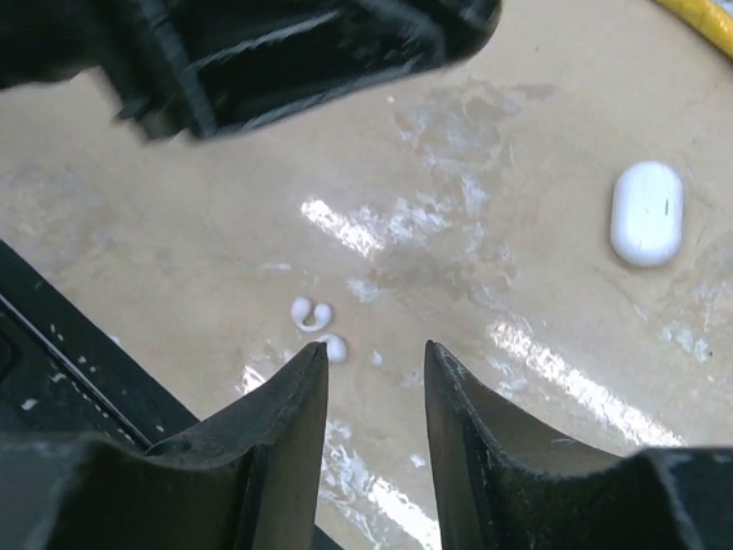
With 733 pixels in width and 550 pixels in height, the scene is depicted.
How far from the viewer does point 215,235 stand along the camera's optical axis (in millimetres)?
389

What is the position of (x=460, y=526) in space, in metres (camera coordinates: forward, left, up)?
(0.082, -0.016, -0.042)

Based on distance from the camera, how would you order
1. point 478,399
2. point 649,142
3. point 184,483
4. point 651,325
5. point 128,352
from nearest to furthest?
point 184,483
point 478,399
point 651,325
point 649,142
point 128,352

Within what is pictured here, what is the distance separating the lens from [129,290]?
0.393m

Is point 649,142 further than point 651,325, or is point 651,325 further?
point 649,142

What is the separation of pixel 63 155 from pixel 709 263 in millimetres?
505

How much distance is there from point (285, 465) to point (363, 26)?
138 mm

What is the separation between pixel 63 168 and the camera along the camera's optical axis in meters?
0.443

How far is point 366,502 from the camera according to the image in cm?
31.1

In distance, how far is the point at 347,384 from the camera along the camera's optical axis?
335 mm

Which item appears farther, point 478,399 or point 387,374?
point 387,374

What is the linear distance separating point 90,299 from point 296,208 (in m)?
0.179

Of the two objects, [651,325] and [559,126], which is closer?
[651,325]

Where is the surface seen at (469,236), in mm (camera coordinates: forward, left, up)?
(344, -70, 26)

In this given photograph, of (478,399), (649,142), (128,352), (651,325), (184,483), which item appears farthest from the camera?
(128,352)

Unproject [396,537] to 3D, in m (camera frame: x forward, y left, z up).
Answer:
(0.302, -0.018, -0.160)

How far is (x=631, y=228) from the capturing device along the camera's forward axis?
0.299m

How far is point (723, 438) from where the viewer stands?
0.277 m

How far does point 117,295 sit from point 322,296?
166 mm

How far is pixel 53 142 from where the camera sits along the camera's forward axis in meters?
0.454

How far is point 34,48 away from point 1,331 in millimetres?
322

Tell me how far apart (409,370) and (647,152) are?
21.4cm

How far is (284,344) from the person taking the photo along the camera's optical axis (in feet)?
1.156
